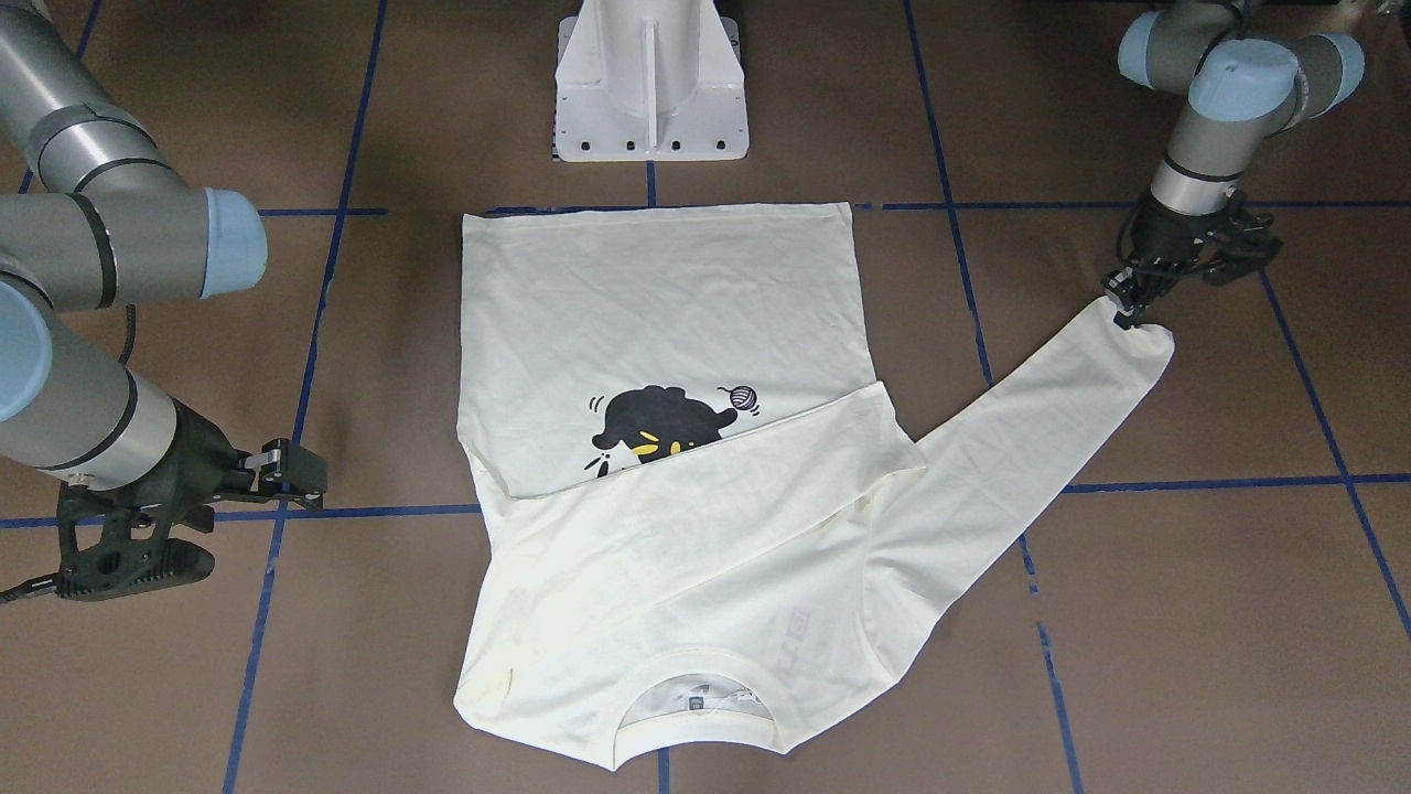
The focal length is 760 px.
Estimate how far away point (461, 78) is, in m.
1.077
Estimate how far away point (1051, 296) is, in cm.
96.9
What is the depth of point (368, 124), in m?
1.028
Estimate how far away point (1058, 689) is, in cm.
77.1
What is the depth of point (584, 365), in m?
0.892
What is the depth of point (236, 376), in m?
0.877
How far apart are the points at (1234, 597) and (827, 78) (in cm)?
84.4
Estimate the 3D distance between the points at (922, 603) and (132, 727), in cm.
77.5
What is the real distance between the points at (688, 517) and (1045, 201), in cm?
65.7
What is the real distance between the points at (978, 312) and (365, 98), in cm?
88.1
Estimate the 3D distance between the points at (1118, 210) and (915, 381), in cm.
40.4
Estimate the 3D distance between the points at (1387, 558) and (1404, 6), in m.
0.960
